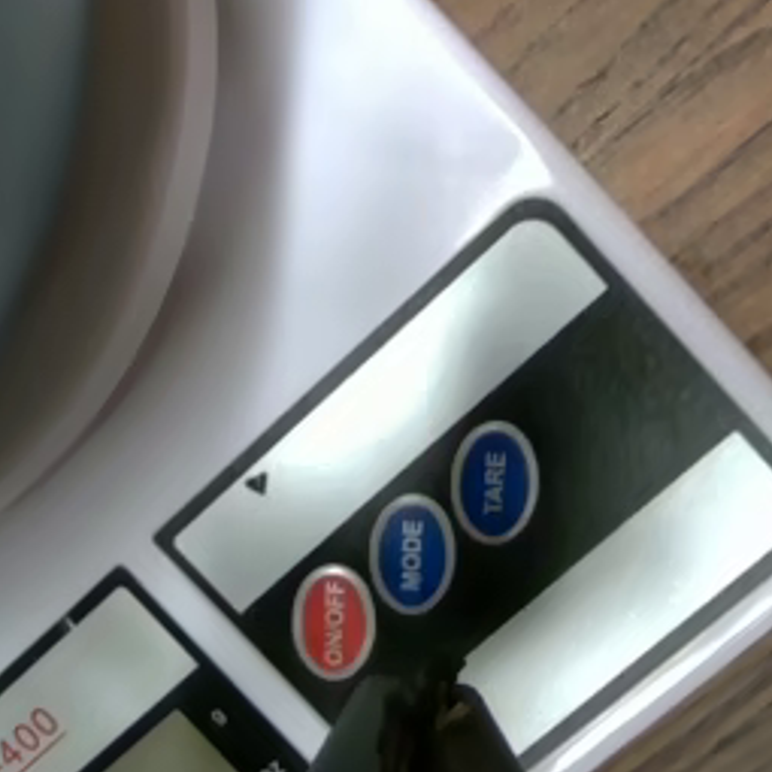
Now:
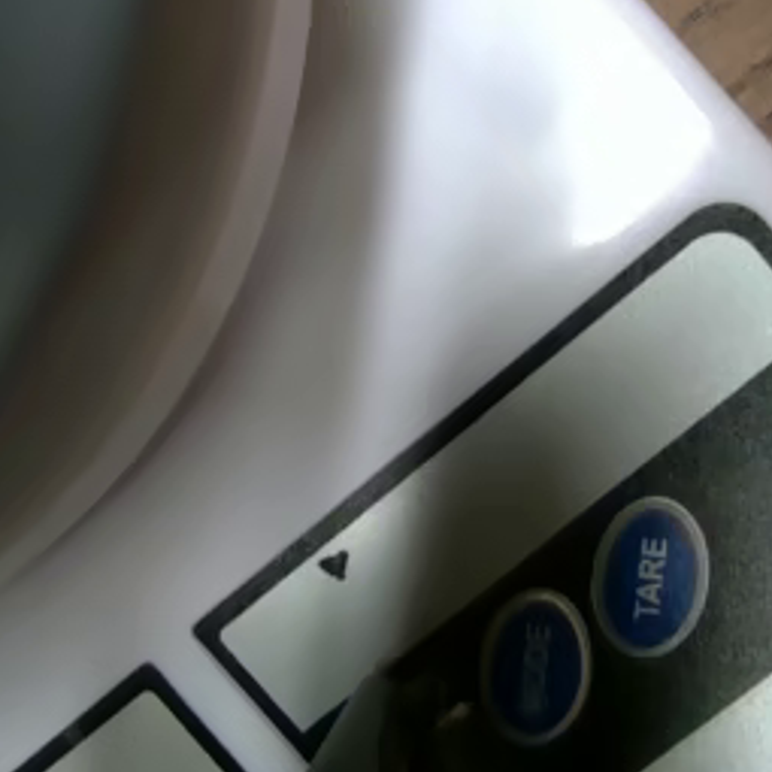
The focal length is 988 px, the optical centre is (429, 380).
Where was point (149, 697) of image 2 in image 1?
[122, 591]
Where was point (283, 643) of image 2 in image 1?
[220, 545]
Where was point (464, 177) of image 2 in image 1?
[341, 185]
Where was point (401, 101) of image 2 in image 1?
[291, 130]
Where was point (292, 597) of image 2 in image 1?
[226, 510]
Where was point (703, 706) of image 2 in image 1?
[540, 579]
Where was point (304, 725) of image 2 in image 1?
[240, 607]
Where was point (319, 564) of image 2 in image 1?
[245, 483]
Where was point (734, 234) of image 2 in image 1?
[542, 221]
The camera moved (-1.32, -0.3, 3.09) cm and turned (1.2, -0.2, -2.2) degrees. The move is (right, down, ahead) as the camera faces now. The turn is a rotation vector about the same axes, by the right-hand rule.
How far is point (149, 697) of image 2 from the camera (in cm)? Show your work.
In image 1: (122, 591)
Lens distortion: small
Without the rotation = (122, 591) rotated by (-1.2, 0.2, 2.2) degrees = (116, 601)
Parallax in y = 601 - 697 = -96 px
Pixels from centre = 601 - 380 = 221 px
Depth = (focal length * move down - pixels from centre * move ahead) / parallax = (988 * (-0.3) - 221 * 3.09) / (-96) = (-296.4 - 682.89) / (-96) = -979.29 / (-96) = 10.2 cm
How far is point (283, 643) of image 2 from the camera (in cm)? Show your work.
In image 1: (220, 545)
Lens distortion: small
Without the rotation = (220, 545) rotated by (-1.2, 0.2, 2.2) degrees = (216, 558)
Parallax in y = 558 - 643 = -85 px
Pixels from centre = 558 - 380 = 178 px
Depth = (focal length * move down - pixels from centre * move ahead) / parallax = (988 * (-0.3) - 178 * 3.09) / (-85) = (-296.4 - 550.02) / (-85) = -846.42 / (-85) = 10.0 cm
